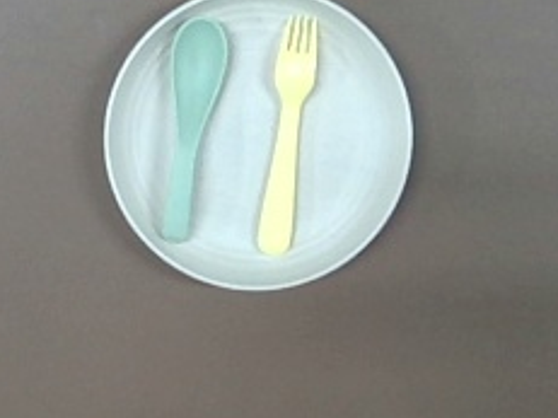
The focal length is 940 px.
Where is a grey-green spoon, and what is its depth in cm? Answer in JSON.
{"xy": [187, 119], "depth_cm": 61.7}
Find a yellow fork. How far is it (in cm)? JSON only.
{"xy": [283, 129], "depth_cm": 62.3}
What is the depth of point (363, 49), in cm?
61.0
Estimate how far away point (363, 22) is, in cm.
61.7
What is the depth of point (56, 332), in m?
0.659
